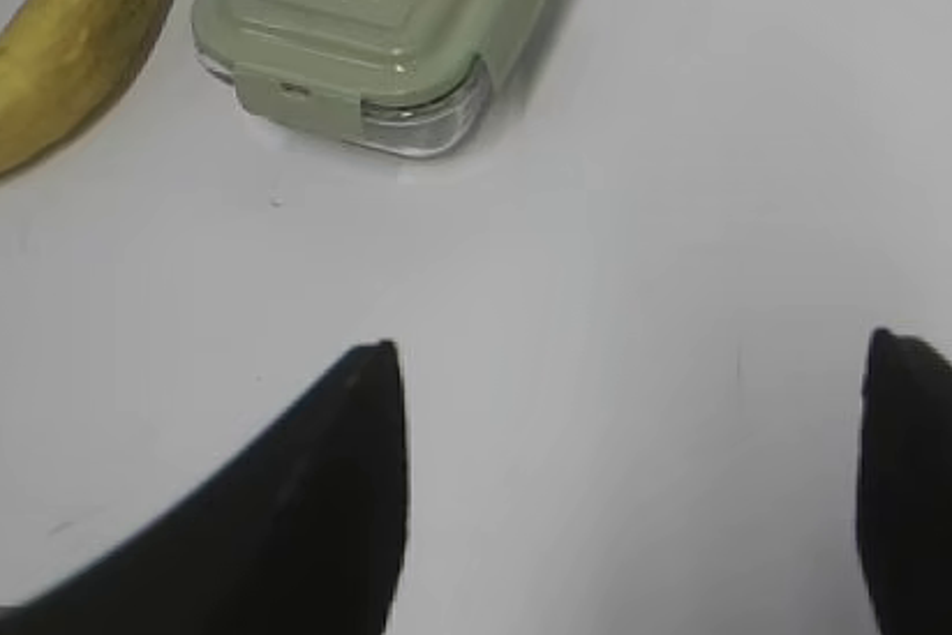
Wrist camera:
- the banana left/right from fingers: left 7.7 in
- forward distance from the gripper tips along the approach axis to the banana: 11.7 in
